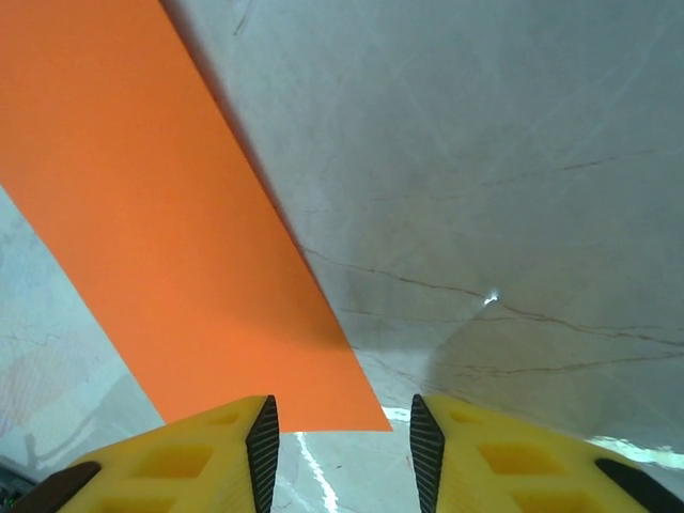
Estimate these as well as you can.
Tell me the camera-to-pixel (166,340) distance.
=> 14.4 cm
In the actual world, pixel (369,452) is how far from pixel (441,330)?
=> 5.1 cm
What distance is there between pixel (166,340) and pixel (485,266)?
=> 11.2 cm
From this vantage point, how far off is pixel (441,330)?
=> 8.7 cm
